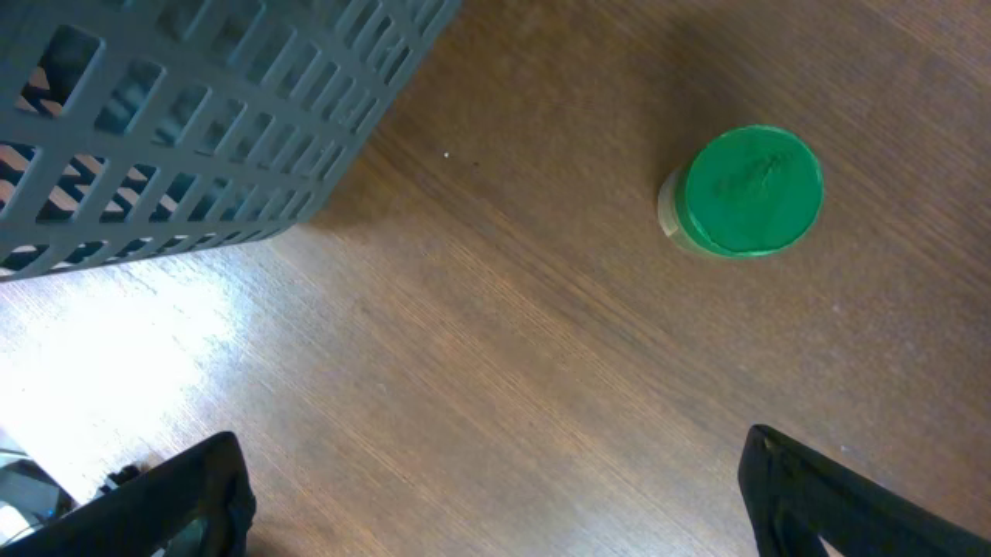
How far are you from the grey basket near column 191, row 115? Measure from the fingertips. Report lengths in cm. Measured at the fingertips, my distance to the grey basket near column 191, row 115 is 17 centimeters.
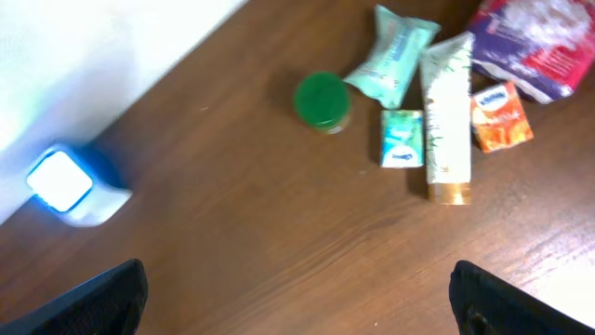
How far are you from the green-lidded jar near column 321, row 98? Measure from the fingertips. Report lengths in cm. Measured at the fingertips, my distance to the green-lidded jar near column 321, row 98 is 30 centimeters.
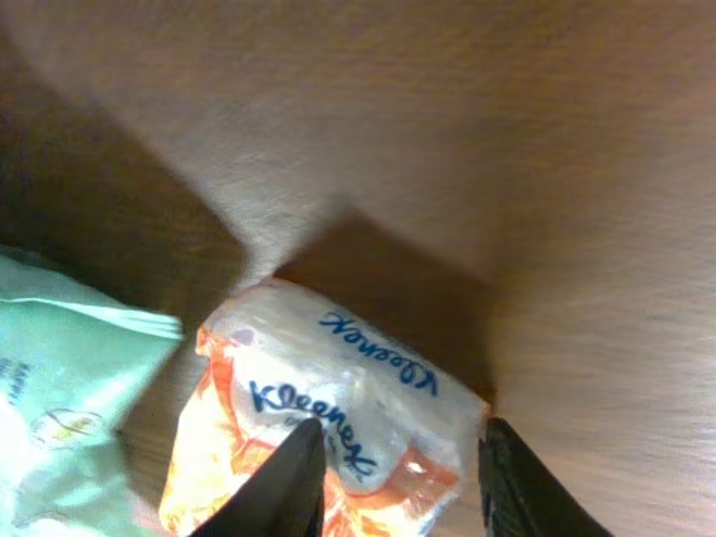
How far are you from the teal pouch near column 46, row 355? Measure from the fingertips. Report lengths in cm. Measured at the fingertips, my distance to the teal pouch near column 46, row 355 is 7 centimeters.
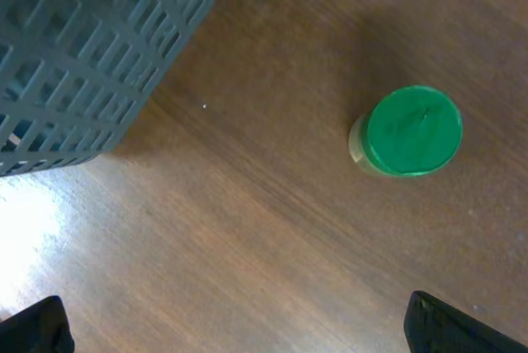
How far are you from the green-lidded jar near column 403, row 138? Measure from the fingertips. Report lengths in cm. Measured at the fingertips, my distance to the green-lidded jar near column 403, row 138 is 21 centimeters.
